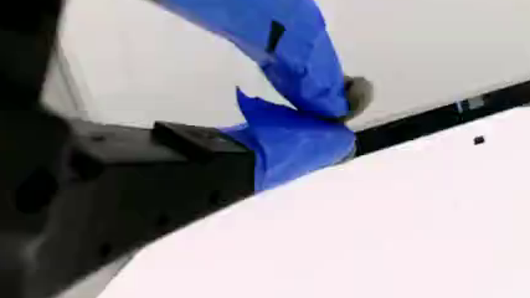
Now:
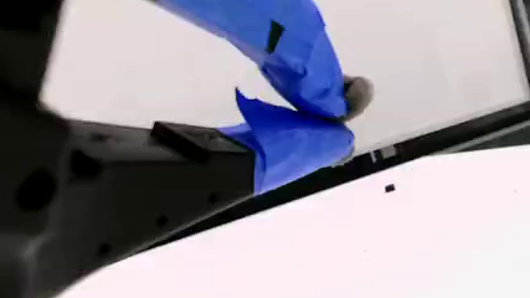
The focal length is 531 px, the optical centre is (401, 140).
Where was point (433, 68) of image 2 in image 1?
[529, 15]
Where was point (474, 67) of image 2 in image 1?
out of view
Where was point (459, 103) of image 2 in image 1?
out of view
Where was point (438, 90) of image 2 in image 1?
out of view
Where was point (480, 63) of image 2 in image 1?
out of view
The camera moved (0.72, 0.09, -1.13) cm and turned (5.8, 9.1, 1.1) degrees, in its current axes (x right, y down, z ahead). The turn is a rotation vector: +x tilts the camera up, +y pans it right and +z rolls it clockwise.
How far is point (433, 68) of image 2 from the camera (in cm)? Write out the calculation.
Same point in image 1: (529, 15)
Lens distortion: too large to triangulate
Estimated depth: about 113.7 cm
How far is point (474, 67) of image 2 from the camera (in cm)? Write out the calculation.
Same point in image 1: out of view, so can't triangulate
Estimated depth: about 118.5 cm
